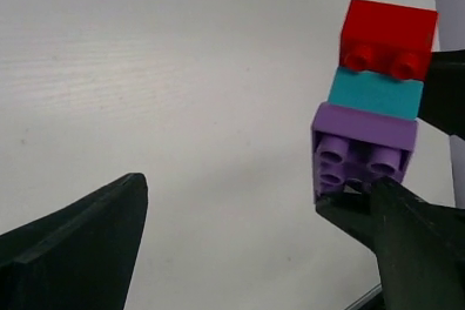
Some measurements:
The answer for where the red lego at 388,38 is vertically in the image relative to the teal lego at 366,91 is up.
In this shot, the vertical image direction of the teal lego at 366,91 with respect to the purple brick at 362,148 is up.
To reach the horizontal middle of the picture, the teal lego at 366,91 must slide left.
